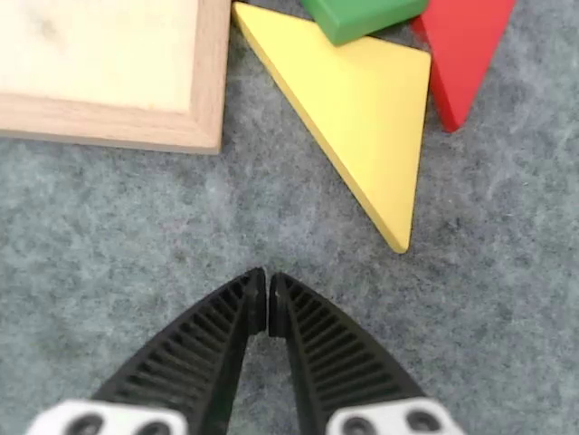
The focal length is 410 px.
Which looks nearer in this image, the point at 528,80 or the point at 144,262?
the point at 144,262

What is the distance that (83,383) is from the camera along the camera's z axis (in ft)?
0.39

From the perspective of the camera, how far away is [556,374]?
144 millimetres

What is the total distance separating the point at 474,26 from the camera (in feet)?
0.45

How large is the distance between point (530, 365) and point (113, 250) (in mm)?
144

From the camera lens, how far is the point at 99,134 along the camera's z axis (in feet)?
0.39

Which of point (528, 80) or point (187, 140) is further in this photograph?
point (528, 80)

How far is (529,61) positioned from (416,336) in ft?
0.36

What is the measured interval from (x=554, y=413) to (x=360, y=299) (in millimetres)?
81

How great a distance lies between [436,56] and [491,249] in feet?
0.23

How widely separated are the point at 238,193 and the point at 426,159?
67mm

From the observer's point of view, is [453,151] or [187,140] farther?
[453,151]

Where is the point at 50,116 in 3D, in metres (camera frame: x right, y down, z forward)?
(-0.070, -0.029, 0.116)

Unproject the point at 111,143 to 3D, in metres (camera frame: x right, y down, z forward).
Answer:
(-0.055, -0.022, 0.120)

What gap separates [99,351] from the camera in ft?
0.39

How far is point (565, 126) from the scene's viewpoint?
0.15m

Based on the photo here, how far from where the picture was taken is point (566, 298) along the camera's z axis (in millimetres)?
147

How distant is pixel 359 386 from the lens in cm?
8.4

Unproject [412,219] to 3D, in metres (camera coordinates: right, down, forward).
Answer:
(0.040, 0.001, 0.141)

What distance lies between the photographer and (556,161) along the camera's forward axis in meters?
0.15

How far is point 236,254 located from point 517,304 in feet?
0.33
